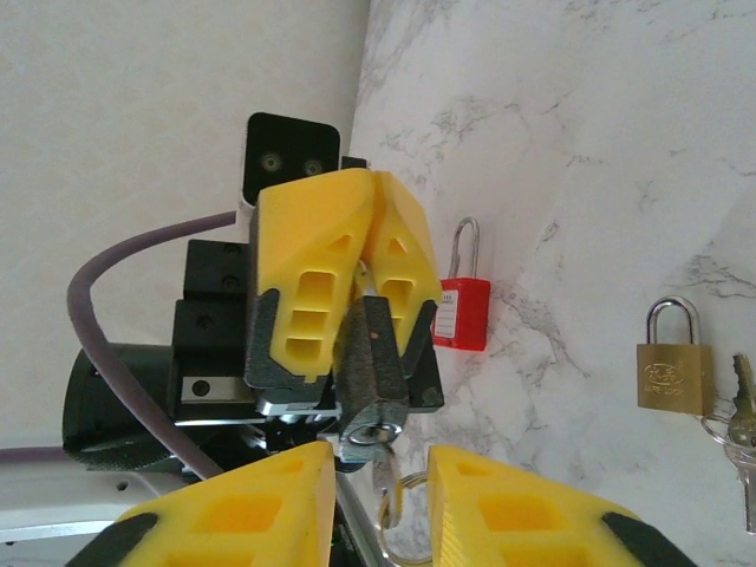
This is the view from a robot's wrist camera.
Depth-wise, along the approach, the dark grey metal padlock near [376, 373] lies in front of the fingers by 13 mm.
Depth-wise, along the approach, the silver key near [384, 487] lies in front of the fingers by 5 mm.
